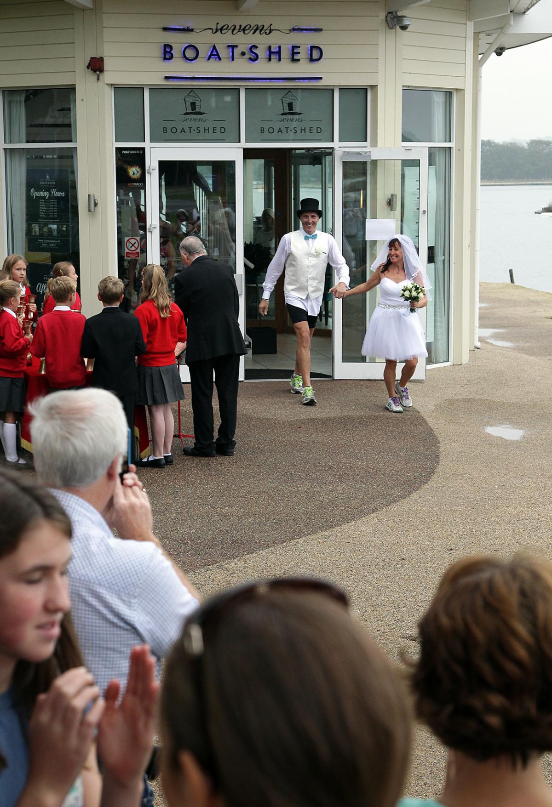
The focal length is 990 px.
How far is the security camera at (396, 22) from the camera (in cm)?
1197.7
